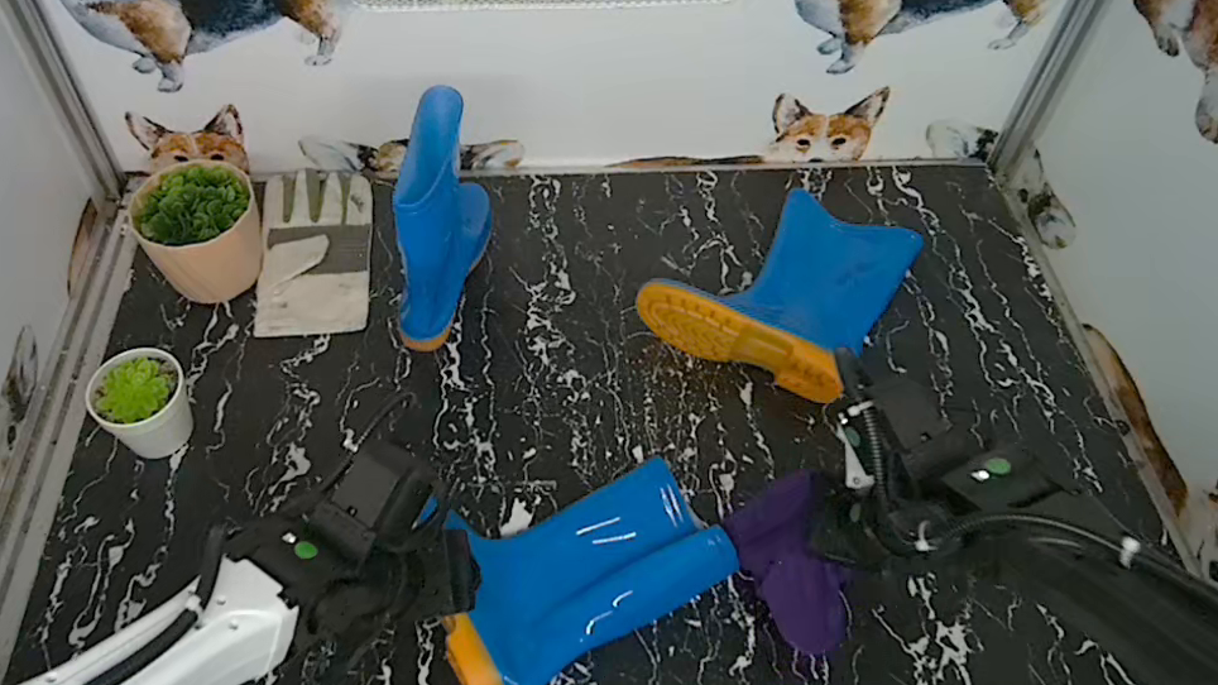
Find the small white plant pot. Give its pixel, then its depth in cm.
(137, 392), 91.0 cm
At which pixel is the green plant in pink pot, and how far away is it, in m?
(188, 205), 1.040 m
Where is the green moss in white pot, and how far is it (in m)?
(134, 388), 0.909 m
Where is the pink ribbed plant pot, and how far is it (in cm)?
(230, 266), 102.9 cm
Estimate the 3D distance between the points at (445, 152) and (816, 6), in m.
0.486
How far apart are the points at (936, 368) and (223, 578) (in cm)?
80.0
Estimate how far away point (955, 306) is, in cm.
110.3
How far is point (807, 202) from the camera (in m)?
1.191
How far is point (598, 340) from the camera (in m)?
1.078
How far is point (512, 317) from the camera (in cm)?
109.8
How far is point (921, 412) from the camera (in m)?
0.676
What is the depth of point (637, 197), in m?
1.225
